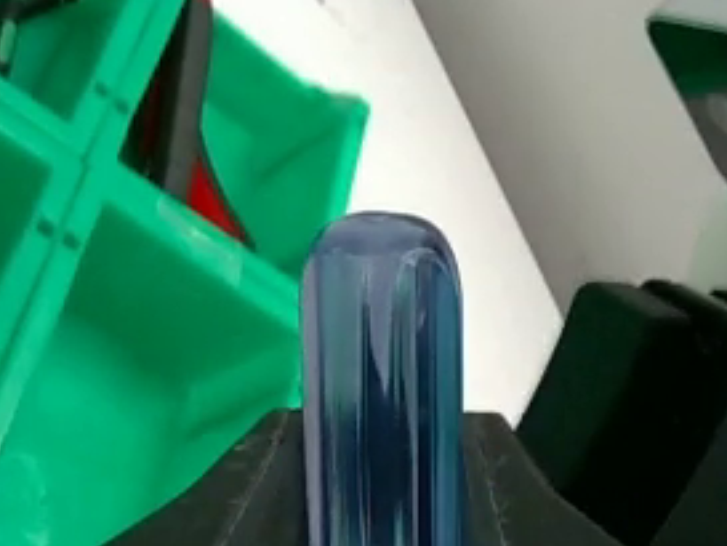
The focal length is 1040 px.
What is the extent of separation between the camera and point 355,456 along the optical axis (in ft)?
0.424

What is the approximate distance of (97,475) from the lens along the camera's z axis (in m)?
0.426

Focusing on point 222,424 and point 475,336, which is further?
point 475,336

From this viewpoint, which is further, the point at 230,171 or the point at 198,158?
the point at 230,171

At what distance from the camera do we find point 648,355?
0.169 metres

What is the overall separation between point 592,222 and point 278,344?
1.352 ft

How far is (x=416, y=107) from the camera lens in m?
0.721

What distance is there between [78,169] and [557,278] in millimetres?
498

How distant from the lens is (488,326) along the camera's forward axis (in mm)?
680

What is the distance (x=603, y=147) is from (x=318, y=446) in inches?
26.41

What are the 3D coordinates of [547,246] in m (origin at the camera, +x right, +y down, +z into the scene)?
(0.144, -0.020, 0.809)

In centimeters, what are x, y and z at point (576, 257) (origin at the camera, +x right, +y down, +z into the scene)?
(16.5, -1.2, 79.8)

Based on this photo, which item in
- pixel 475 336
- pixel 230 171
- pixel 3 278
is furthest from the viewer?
pixel 475 336

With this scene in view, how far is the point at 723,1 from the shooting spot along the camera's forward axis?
6.25 inches

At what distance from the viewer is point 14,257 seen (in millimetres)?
353

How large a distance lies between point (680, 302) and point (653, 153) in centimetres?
59.7

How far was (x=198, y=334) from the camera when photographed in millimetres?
440

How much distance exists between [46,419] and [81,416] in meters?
0.015

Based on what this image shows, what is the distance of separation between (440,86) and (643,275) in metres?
0.205

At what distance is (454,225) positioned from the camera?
27.43 inches

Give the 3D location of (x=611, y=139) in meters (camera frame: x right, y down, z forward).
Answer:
(0.183, -0.098, 0.762)

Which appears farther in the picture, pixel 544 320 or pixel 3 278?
pixel 544 320

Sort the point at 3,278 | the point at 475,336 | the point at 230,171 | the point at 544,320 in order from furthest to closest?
the point at 544,320 → the point at 475,336 → the point at 230,171 → the point at 3,278
